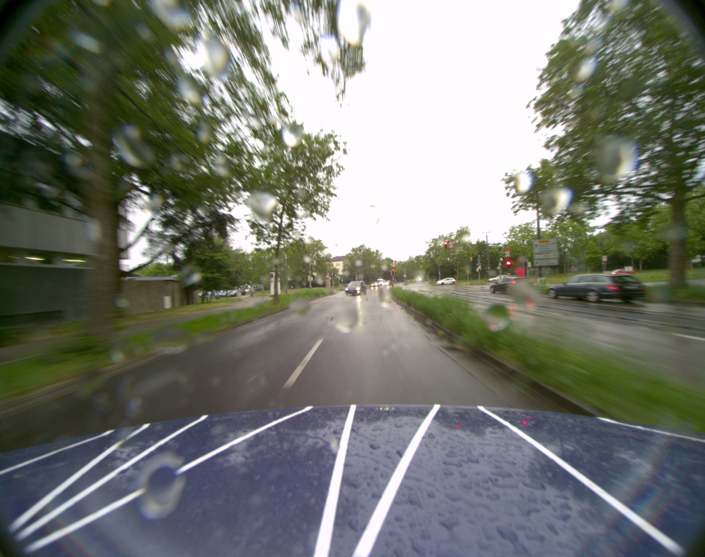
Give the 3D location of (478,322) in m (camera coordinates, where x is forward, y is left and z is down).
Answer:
(7.37, -3.71, 1.22)

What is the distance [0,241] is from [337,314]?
14.9 metres

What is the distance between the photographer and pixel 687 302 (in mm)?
11325

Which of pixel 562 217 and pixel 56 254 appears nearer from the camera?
pixel 56 254

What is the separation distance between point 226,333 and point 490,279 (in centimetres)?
6273

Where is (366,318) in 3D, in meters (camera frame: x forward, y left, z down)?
(11.48, -0.57, 1.74)

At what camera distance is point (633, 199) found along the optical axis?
14867mm

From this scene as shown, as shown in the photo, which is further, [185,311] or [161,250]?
[185,311]

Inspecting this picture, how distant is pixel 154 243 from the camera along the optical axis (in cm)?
1282

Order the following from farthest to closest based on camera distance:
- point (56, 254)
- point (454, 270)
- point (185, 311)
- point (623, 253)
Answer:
point (454, 270), point (623, 253), point (185, 311), point (56, 254)

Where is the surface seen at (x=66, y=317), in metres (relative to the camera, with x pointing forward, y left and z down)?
(13.22, 15.37, 1.91)

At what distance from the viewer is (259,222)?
1505 centimetres

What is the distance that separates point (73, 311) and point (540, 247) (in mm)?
35336

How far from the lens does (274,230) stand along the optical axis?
17.3 m

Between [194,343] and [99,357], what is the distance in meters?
2.20

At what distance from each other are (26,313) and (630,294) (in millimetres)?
28408

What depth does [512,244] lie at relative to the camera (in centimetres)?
5743

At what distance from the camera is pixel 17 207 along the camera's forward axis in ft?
36.8

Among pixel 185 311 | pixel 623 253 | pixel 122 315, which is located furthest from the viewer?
pixel 623 253

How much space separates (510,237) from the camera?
5778 cm

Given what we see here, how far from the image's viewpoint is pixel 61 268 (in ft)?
43.2

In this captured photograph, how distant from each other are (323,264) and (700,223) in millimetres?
77355

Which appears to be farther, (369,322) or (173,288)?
(173,288)
